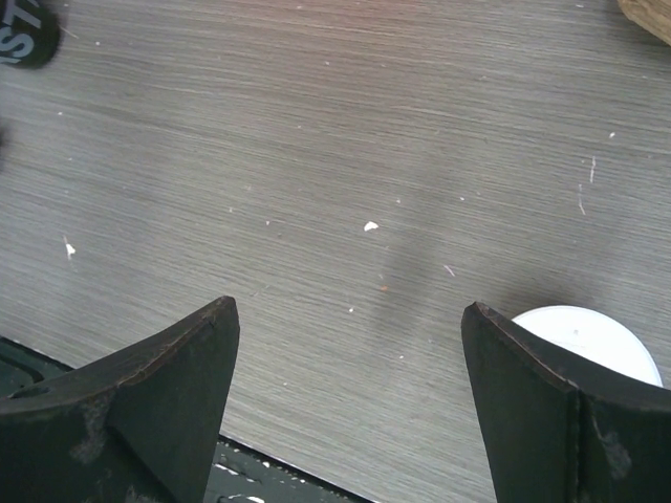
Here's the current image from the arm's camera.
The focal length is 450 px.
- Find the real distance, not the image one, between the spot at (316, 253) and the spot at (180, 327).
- 22.9 cm
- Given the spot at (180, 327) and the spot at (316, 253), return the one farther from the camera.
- the spot at (316, 253)
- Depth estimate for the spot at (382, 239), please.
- 33.0 cm
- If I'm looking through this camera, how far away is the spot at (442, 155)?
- 31.9 cm
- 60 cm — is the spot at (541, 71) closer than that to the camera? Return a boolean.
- true
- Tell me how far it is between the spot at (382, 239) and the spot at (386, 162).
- 5.6 cm
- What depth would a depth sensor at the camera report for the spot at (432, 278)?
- 31.8 cm
